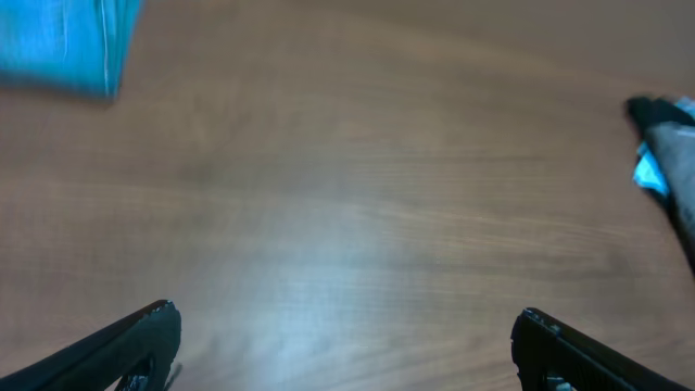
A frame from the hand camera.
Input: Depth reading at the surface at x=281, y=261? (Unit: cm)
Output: 38.5
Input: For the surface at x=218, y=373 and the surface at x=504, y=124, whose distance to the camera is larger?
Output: surface at x=504, y=124
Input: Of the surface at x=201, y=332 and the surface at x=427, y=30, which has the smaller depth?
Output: surface at x=201, y=332
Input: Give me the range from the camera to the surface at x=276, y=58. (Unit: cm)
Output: 51.0
